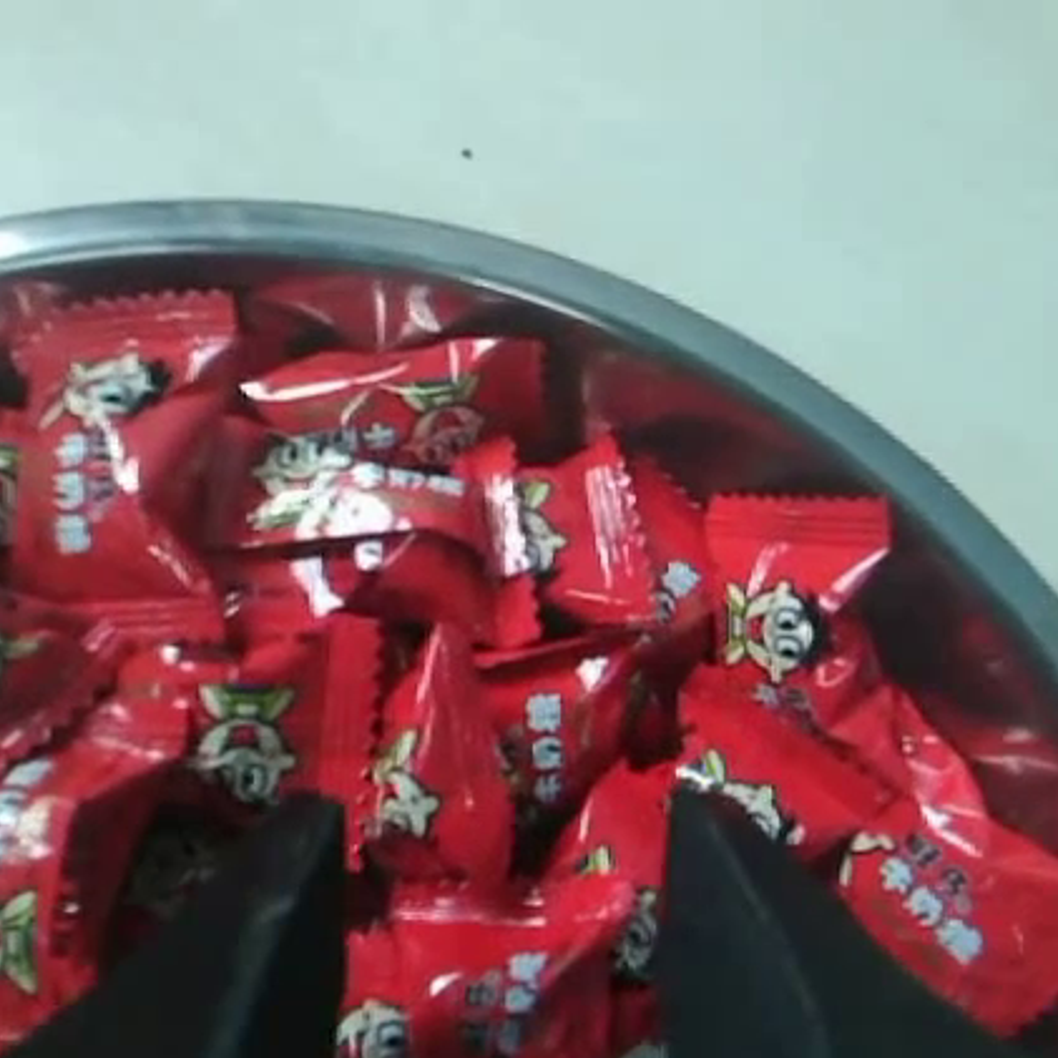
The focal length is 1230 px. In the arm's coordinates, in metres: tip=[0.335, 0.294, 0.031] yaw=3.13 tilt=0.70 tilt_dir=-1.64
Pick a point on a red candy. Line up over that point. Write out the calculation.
Red candy: at (433, 810)
Where the gripper would land: (492, 900)
Offset right in the picture ≈ -0.007 m
Offset up in the picture ≈ 0.010 m
Picture right, in the arm's axes = (cos(yaw), sin(yaw)) = (cos(3.13), sin(3.13)) = (-1.000, 0.012)
Picture up, in the arm's axes = (-sin(yaw), cos(yaw)) = (-0.012, -1.000)
Move = offset right × picture right + offset up × picture up = -0.007 × (-1.000, 0.012) + 0.010 × (-0.012, -1.000) = (0.007, -0.010) m
Goal = tip + move = (0.335, 0.294) + (0.007, -0.010) = (0.342, 0.284) m
Distance to move = √(0.007² + (-0.010)²) = 0.012 m
Lined up before moving (within 0.02 m)? 0.012 < 0.02, so yes
